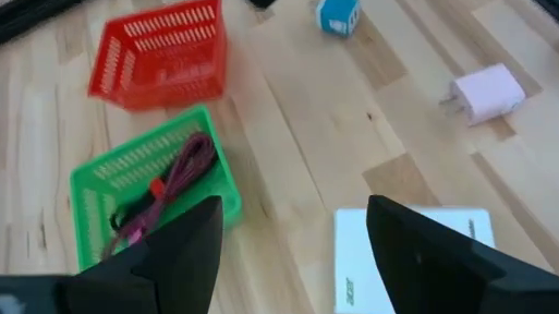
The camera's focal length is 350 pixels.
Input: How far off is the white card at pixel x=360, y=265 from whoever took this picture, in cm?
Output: 28.5 cm.
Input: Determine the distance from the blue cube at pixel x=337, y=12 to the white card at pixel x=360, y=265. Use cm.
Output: 25.6 cm.
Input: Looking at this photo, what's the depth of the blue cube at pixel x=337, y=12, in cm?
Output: 37.4 cm.
